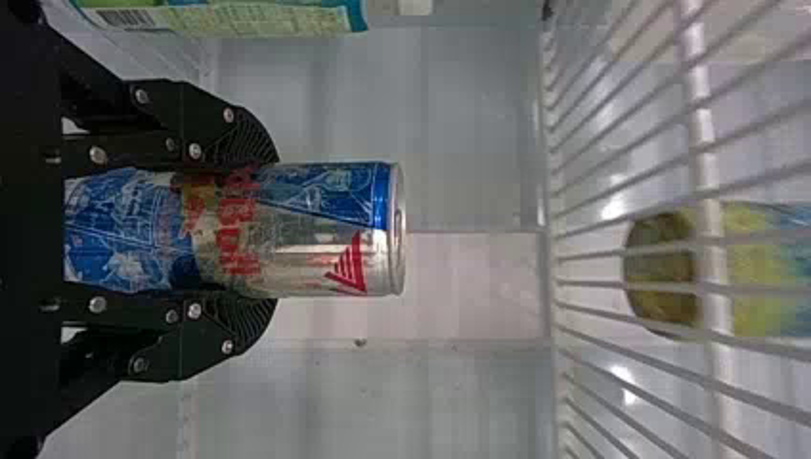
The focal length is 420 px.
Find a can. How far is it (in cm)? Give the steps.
Location: (282, 230)
Edge pixels: (233, 173), (236, 291)
Apparent size = sqrt((236 - 233)^2 + (291 - 173)^2) = 118 px
Actual size: about 4.4 cm
Depth = focal length * actual size / apparent size = 420 * 4.4 / 118 = 15.7 cm
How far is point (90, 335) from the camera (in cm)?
11.0
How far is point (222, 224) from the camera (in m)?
0.147
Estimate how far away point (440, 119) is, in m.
0.344
